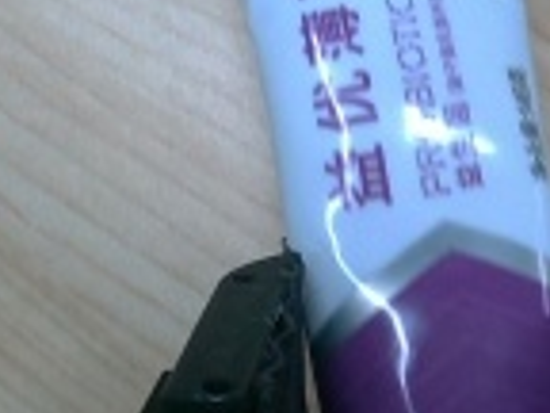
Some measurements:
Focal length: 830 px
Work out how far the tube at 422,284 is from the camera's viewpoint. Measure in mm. I'd estimate 90 millimetres.
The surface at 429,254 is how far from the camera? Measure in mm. The depth is 91 millimetres.
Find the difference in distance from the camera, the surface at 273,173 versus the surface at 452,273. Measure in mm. I'd say 37 millimetres.
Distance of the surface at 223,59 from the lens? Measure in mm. The depth is 133 millimetres.
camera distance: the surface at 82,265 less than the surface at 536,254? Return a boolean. false
